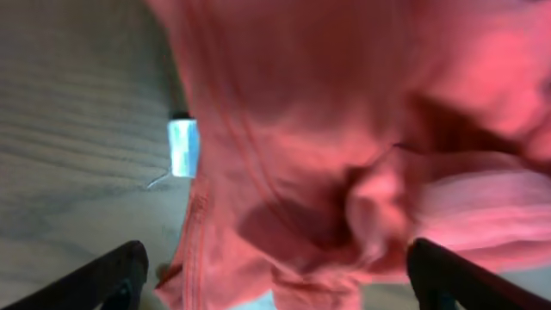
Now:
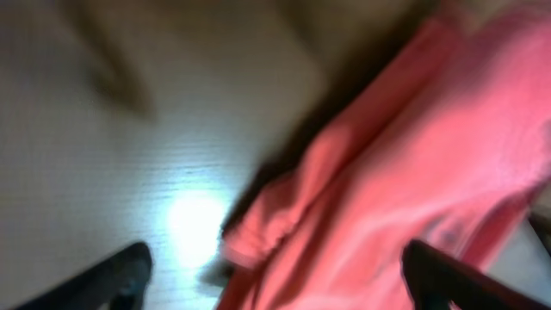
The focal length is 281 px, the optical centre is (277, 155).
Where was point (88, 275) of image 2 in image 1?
on the gripper
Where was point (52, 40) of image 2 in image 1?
out of view
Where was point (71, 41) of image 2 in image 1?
out of view
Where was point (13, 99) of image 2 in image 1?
out of view
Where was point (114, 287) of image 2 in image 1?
on the gripper
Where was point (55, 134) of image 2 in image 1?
out of view
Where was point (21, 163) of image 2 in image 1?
out of view
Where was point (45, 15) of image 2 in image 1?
out of view
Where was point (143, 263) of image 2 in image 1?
on the gripper
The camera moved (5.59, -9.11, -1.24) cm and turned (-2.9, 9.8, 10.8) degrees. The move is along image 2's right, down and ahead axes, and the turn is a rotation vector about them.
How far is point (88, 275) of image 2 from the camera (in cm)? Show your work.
In image 1: it moves with the camera, so can't triangulate
Depth ≈ 6.6 cm
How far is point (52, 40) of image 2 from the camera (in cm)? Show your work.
In image 1: out of view, so can't triangulate
Depth ≈ 11.1 cm
